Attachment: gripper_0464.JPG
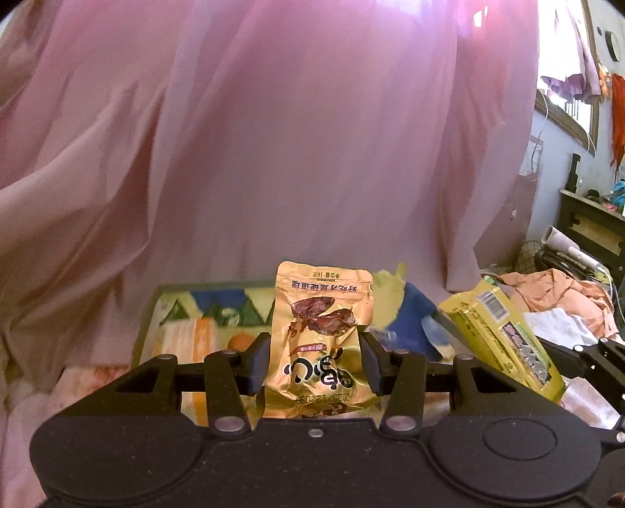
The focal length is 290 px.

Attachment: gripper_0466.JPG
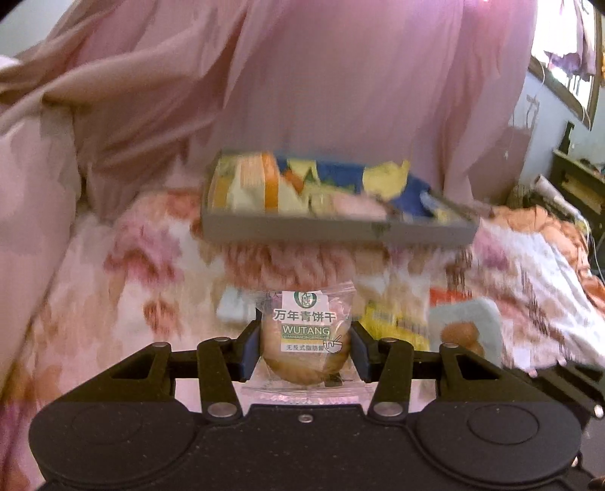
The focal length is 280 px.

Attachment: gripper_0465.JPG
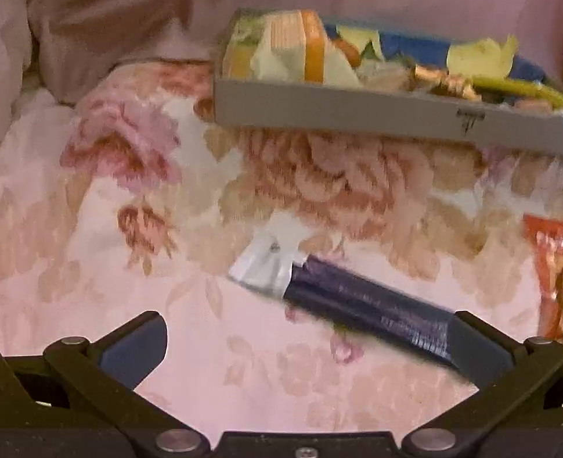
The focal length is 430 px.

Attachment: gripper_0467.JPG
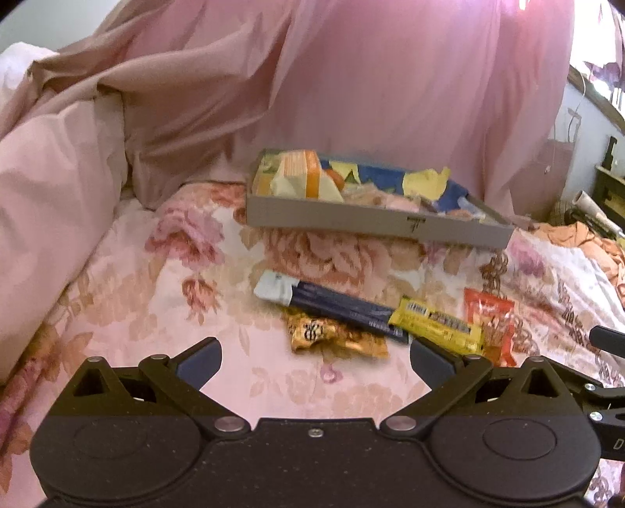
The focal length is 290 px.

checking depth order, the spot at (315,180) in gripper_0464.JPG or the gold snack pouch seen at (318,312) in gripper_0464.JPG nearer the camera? The gold snack pouch seen at (318,312) in gripper_0464.JPG.
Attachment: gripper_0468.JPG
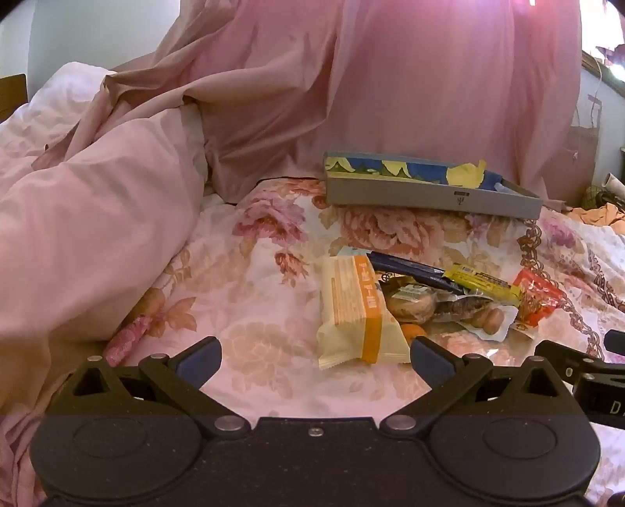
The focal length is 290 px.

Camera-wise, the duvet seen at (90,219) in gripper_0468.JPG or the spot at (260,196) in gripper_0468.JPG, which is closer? The duvet seen at (90,219) in gripper_0468.JPG.
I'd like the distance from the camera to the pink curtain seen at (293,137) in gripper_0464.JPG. 38.3 centimetres.
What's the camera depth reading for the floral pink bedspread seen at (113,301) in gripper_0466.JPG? 25.7 centimetres.
